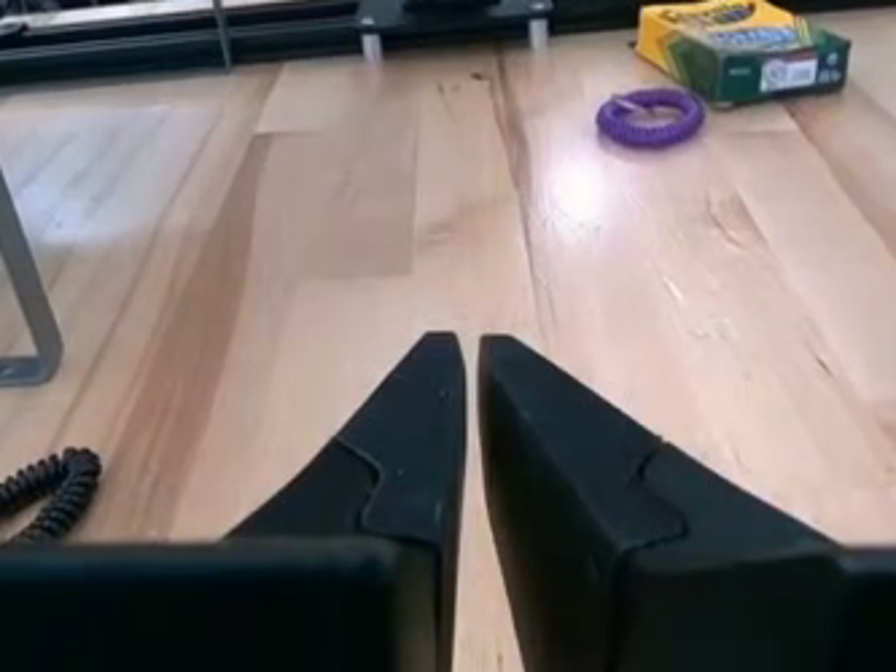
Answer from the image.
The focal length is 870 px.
**Question:** How far is the black coil at [57, 479] from the end of the gripper fingers in cm?
**Answer:** 19.6

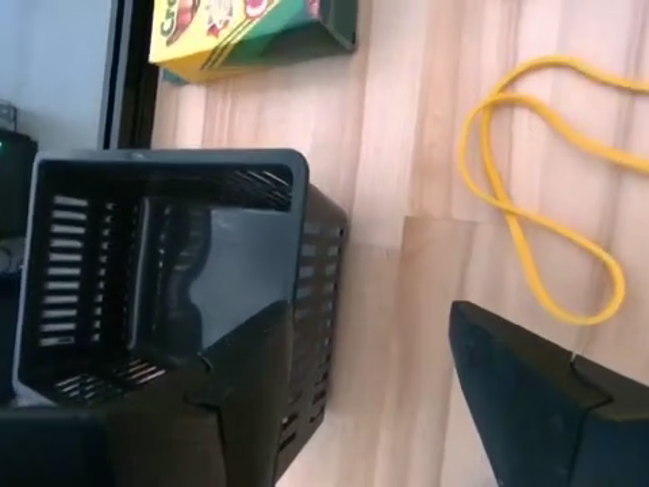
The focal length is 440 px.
**Question:** How far is the box at [218, 38] from the end of the gripper fingers in cm?
**Answer:** 14.8

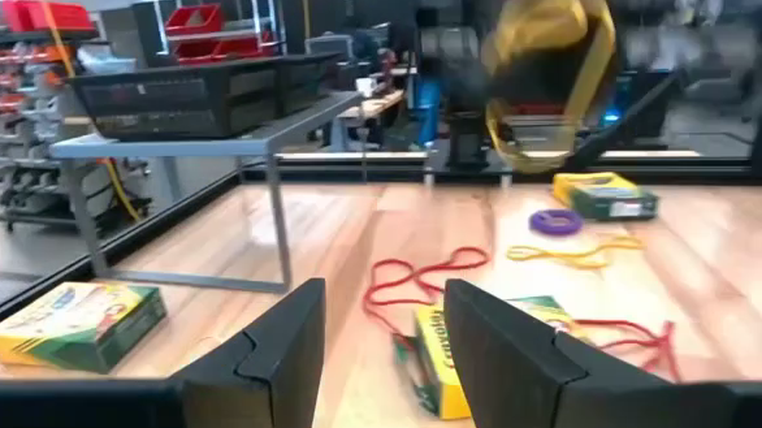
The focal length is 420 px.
**Question:** How far is the box at [76, 332] from the end of the gripper fingers in cm?
**Answer:** 27.8

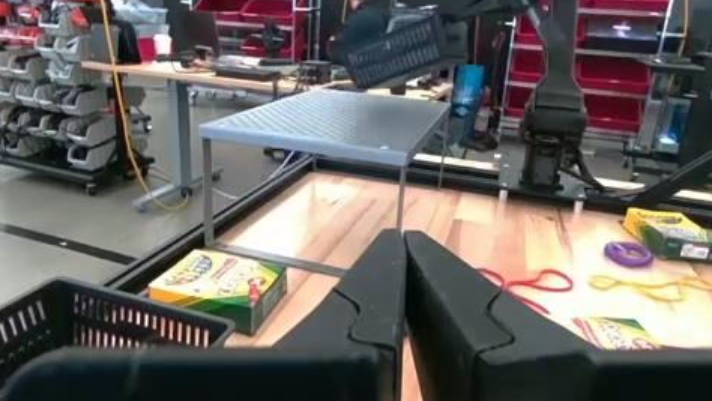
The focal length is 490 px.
**Question:** How far is the box at [227, 286] from the end of the gripper fingers in cm?
**Answer:** 33.4

